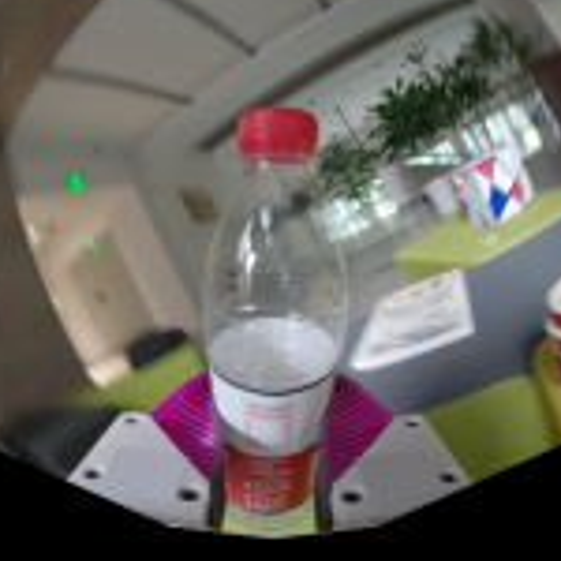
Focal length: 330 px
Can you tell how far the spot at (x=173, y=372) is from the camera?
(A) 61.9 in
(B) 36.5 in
(A)
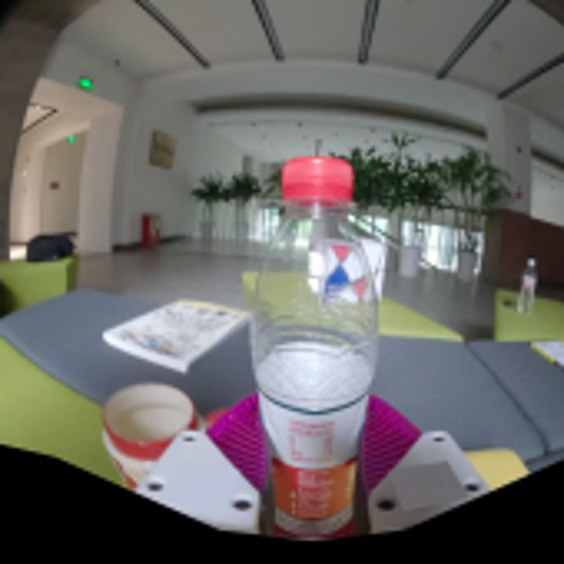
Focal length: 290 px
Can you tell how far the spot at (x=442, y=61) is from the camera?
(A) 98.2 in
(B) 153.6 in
(A)
